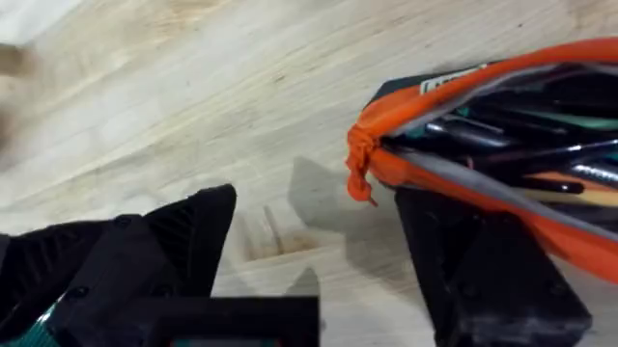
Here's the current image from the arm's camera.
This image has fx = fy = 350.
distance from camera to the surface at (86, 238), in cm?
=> 21.2
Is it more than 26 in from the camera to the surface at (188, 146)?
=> no
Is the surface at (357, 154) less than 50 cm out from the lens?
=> yes
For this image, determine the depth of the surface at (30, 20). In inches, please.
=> 17.3
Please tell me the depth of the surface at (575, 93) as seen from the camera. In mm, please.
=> 185
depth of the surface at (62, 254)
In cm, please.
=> 20.7
